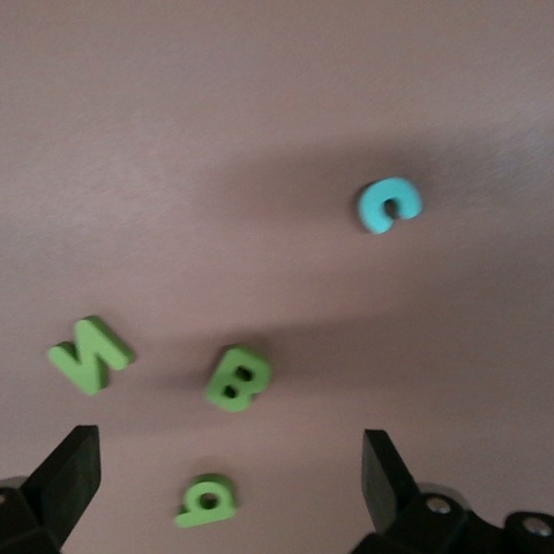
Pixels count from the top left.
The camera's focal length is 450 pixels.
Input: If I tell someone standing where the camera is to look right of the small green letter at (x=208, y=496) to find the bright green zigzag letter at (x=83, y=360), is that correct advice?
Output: No.
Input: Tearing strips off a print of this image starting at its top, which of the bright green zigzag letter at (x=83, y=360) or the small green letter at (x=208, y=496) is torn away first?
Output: The bright green zigzag letter.
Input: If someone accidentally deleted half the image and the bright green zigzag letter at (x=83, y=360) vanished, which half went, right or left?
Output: Left.
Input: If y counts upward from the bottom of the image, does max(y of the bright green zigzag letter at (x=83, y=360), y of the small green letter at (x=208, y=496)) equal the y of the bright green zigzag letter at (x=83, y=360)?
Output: Yes.
